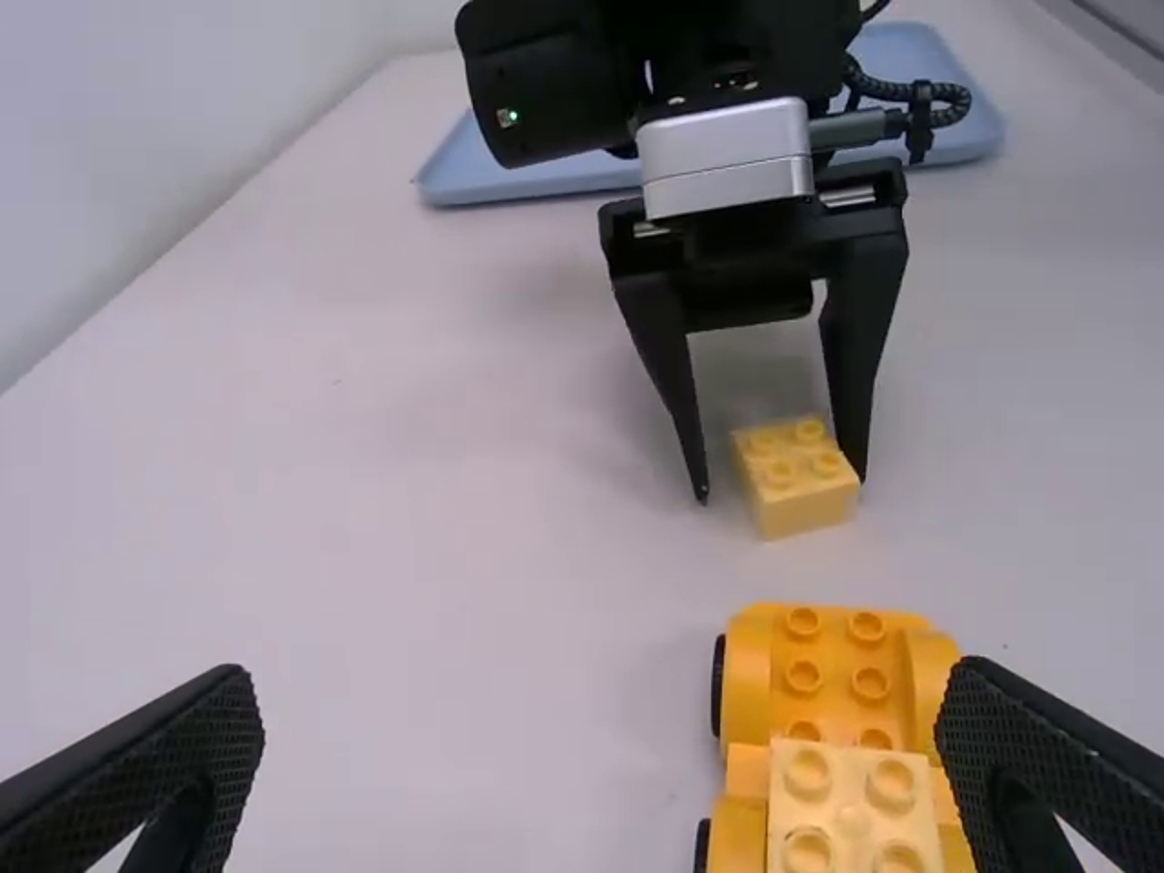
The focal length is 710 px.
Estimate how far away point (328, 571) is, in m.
0.258
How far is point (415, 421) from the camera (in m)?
0.317
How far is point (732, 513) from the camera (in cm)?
25.1
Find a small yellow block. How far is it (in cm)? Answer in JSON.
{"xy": [802, 482], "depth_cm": 23.0}
